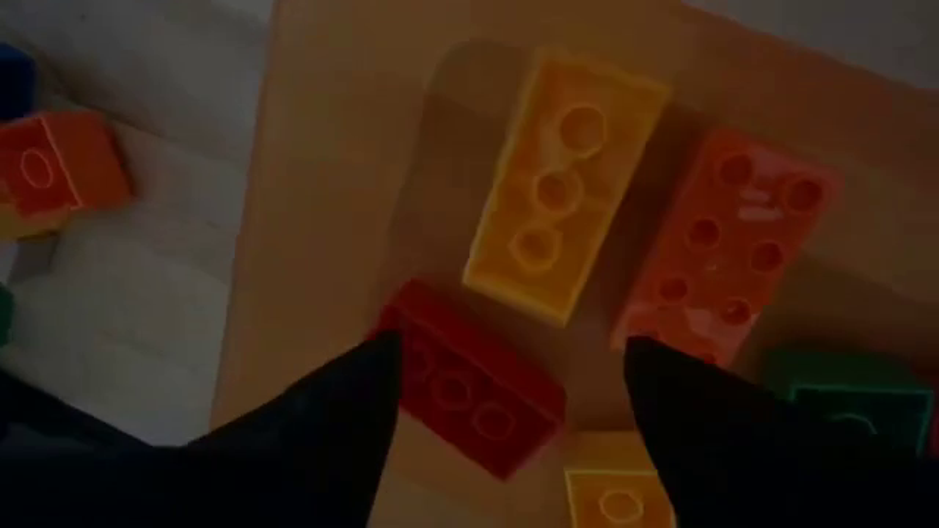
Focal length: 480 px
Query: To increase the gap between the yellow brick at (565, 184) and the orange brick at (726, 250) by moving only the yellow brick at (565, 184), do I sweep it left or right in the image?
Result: left
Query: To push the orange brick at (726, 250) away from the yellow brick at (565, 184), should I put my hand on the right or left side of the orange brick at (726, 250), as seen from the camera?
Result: left
